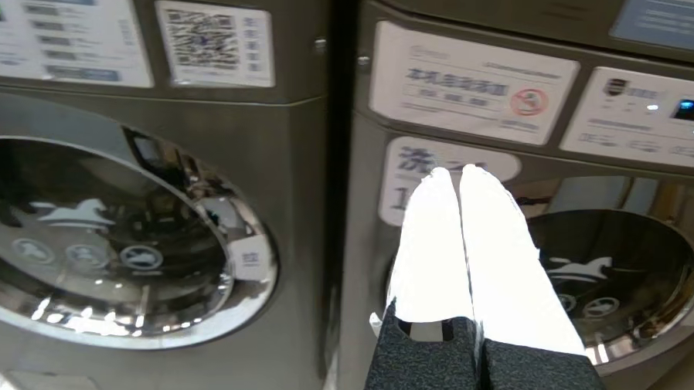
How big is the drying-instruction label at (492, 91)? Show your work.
Actual span ≈ 19.0 cm
Edges: (375, 67), (561, 106)
Span in pixels = √((561 − 375)² + (106 − 67)²) = 190 px
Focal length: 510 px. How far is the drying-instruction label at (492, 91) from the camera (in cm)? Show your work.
Distance from the camera = focal length × actual span ÷ span in pixels = 510 × 19.0 ÷ 190 = 51.0 cm
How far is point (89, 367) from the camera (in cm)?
96.0
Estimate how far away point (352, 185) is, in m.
0.644
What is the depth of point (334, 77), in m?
0.568
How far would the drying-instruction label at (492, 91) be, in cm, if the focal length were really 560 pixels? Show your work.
Distance from the camera = focal length × actual span ÷ span in pixels = 560 × 19.0 ÷ 190 = 56.0 cm
